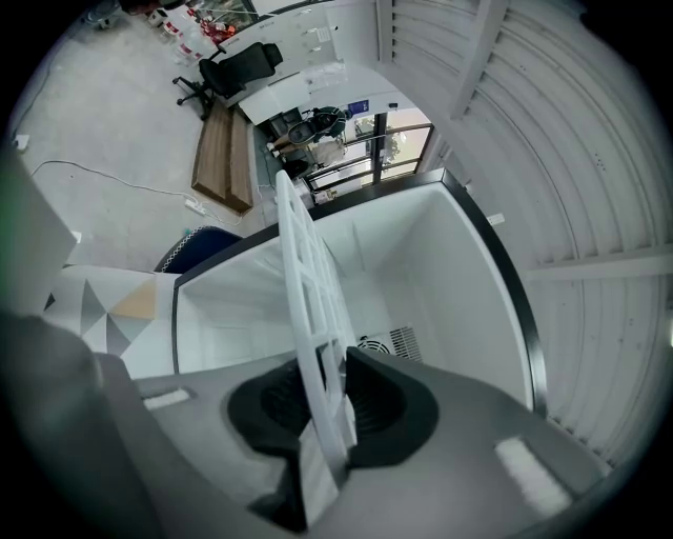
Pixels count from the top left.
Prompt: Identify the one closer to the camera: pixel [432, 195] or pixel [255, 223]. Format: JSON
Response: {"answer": "pixel [432, 195]"}

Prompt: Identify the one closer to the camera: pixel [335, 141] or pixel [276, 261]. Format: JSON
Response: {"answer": "pixel [276, 261]"}

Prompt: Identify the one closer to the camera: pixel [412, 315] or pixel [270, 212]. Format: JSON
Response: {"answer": "pixel [412, 315]"}

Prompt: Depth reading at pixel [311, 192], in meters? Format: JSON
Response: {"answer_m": 5.41}

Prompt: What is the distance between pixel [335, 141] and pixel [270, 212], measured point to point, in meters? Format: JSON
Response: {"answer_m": 3.13}

